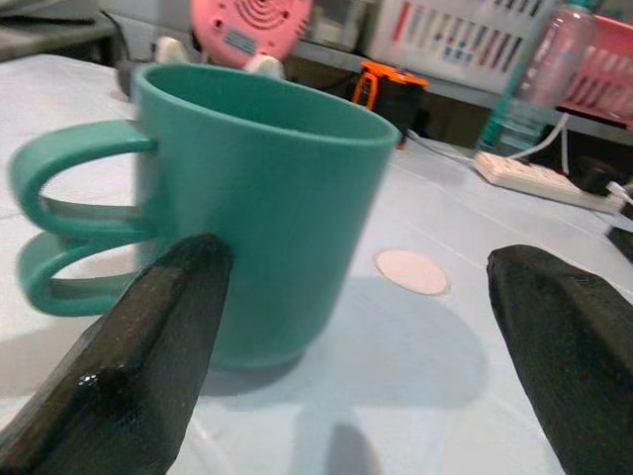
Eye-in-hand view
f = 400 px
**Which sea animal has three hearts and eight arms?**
An octopus has three hearts and eight arms.

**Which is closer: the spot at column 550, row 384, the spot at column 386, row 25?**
spot at column 550, row 384

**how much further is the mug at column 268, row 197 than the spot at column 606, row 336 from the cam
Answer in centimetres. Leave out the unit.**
4.0

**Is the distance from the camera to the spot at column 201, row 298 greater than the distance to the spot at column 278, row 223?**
No

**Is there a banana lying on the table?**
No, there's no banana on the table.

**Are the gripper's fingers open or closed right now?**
The gripper is open, with a wide gap between its two dark fingers.

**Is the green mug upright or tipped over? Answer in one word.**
Upright

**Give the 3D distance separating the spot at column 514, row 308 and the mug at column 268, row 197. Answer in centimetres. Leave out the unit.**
6.4

